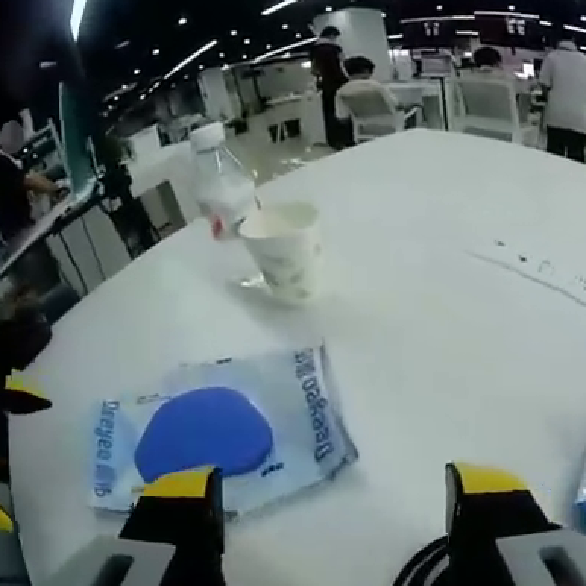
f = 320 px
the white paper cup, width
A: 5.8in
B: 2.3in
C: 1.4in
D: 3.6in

B

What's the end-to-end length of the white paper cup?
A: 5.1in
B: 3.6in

B

